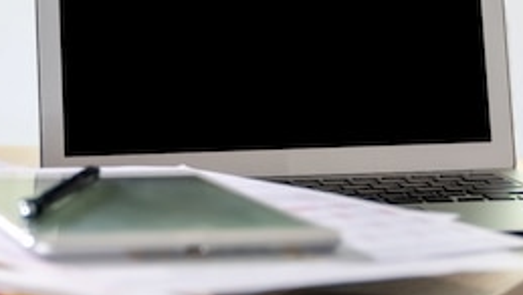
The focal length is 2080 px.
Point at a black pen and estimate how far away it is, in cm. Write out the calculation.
Pixel: (57, 192)
Edge pixels: (19, 213), (99, 168)
Size in pixels = sqrt((99 - 19)^2 + (213 - 168)^2) = 92 px
Physical size: about 4.5 cm
Distance = focal length * physical size / size in pixels = 2080 * 4.5 / 92 = 101.7 cm
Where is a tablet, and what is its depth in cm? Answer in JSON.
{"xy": [140, 219], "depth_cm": 96.7}
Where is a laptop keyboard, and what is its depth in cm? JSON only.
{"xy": [423, 186], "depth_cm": 134.9}
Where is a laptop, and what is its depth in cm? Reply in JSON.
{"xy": [287, 29], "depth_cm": 145.7}
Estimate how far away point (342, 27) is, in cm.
146.1
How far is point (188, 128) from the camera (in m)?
1.421
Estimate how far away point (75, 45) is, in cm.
144.0
